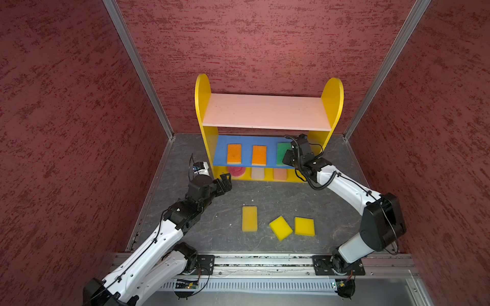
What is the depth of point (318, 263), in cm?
75.3
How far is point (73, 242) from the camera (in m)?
0.584
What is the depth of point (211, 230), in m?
0.840
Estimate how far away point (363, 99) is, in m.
1.057
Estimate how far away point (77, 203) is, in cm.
60.0
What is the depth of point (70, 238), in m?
0.576
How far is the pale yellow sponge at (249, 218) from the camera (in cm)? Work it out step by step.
Edge pixels: (249, 205), (249, 231)
True size ≈ 11.7 cm
Size in the image = 231 - 205 = 26 px
Focal length ≈ 180 px
Distance = focal length × true size / size in the image = 180 × 11.7 / 26 = 81.0 cm
